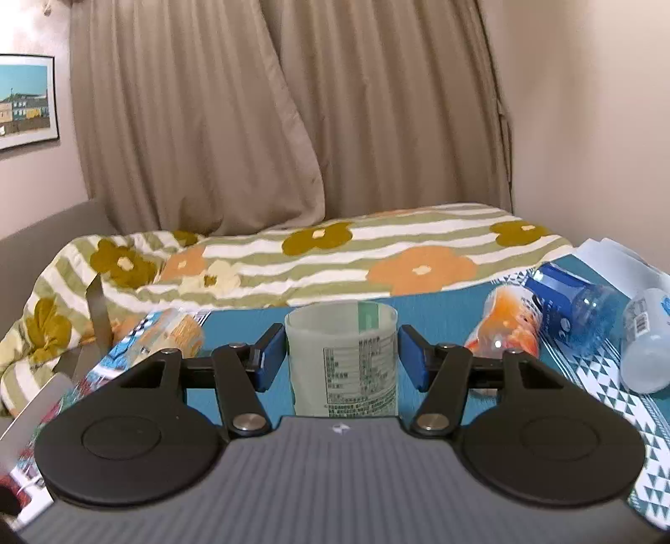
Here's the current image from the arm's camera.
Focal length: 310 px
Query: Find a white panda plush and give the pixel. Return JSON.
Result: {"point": null}
